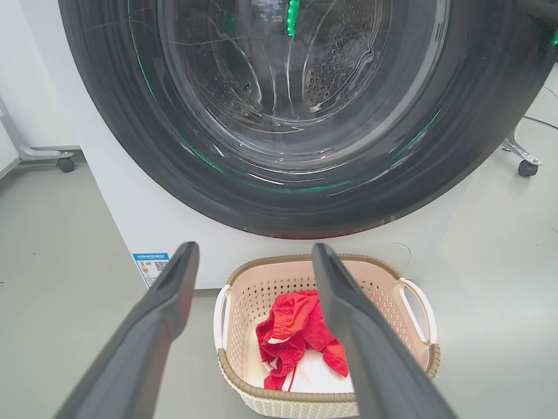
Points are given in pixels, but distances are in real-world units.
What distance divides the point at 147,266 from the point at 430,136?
50.6cm

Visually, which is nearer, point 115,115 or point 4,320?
point 115,115

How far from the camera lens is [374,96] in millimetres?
391

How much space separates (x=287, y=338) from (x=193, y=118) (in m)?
0.33

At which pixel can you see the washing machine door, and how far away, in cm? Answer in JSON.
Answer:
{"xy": [296, 198], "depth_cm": 40.4}

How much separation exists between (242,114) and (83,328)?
51.8 cm

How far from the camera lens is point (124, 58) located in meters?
0.31

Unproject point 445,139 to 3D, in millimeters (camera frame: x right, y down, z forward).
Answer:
(202, -84, 358)

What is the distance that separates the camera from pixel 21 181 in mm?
1004

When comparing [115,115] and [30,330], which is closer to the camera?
[115,115]

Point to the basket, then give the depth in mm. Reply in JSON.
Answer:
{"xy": [329, 401], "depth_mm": 312}

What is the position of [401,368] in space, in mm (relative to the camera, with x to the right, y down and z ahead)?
(25, 32, 57)

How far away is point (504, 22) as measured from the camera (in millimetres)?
288

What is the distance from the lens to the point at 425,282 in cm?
63.5

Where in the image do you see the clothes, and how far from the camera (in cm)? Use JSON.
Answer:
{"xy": [296, 331], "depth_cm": 37.9}

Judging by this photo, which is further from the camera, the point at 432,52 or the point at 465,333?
the point at 465,333

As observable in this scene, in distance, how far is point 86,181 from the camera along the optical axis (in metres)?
0.99

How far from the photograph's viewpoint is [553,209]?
85.9 cm

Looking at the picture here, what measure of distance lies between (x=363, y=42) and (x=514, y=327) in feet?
1.92

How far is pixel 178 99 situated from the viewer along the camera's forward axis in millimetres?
364
